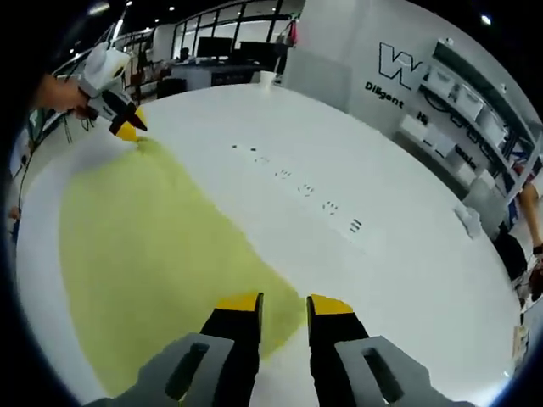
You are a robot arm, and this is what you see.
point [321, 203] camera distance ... 24.1 centimeters
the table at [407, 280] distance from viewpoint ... 18.6 centimeters
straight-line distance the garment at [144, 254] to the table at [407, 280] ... 31.2 centimeters
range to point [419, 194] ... 35.5 centimeters
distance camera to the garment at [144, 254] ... 13.5 centimeters
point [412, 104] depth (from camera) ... 140.4 centimeters
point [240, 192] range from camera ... 22.0 centimeters
